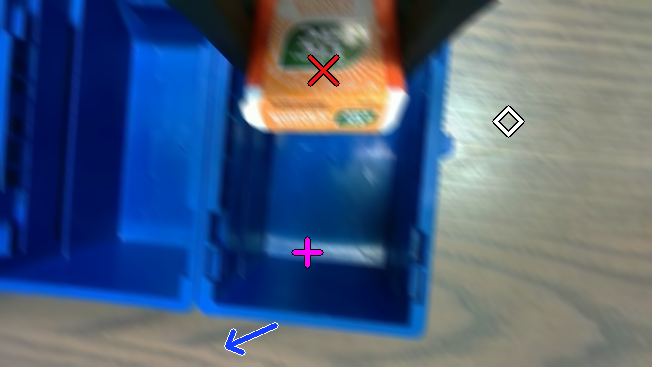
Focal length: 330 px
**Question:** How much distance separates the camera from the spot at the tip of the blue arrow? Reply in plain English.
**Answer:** The depth is 23.2 cm.

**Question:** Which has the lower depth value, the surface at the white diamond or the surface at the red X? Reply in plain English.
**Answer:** It looks like the surface at the red X is nearer.

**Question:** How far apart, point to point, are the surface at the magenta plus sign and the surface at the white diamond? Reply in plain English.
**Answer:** Estimated: 16.0 cm.

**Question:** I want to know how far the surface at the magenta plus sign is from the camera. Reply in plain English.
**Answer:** Roughly 22.4 cm.

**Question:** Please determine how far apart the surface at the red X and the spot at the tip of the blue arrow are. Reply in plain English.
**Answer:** About 22.3 cm.

